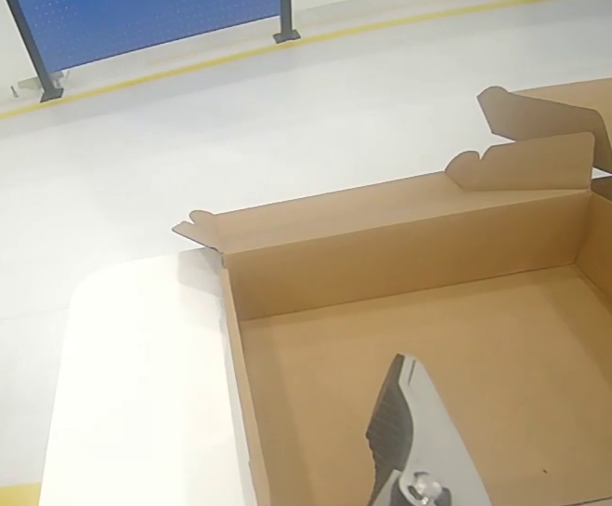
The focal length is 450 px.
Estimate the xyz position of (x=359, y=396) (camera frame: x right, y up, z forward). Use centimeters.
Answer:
(4.3, -11.0, 35.2)

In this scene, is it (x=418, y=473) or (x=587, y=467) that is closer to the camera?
(x=418, y=473)

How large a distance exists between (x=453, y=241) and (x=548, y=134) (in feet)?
0.613

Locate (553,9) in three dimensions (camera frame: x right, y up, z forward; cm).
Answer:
(138.3, 136.5, 314.1)

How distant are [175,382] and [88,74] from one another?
3.168 m

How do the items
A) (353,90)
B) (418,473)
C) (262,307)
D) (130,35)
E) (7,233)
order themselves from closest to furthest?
(418,473) → (262,307) → (7,233) → (353,90) → (130,35)

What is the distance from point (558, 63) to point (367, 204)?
99.07 inches

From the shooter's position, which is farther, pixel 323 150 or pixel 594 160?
pixel 323 150

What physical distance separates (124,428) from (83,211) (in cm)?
171.1

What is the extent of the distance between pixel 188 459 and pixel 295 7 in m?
3.114

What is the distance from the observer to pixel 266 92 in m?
2.550

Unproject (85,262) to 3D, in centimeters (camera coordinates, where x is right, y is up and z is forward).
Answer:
(-80.8, -1.6, 155.8)

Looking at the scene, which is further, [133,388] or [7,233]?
[7,233]

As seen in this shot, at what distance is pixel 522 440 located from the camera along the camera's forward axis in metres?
0.330

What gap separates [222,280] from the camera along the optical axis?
363 millimetres

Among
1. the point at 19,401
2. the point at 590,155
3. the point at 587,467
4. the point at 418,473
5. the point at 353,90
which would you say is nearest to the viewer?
the point at 418,473

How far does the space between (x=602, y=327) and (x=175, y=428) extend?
0.348 meters

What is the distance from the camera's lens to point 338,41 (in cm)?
299.1

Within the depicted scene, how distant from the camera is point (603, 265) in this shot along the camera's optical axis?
1.425 feet

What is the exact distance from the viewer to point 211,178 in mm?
1948

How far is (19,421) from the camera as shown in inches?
41.37

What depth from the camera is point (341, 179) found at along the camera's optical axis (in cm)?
189.5

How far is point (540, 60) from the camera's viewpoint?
8.490ft
